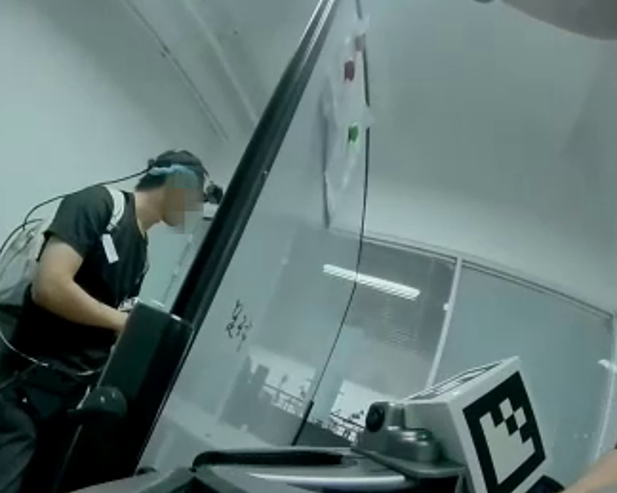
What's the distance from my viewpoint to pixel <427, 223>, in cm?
The camera is 222.1 cm from pixel <427, 223>.
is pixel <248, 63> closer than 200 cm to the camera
No.
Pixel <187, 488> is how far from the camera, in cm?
6.9 cm or so.
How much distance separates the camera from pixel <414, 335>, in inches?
The depth is 73.9 in.
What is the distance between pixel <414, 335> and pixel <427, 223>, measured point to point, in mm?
Approximately 804 mm.
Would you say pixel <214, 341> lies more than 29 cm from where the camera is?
No.
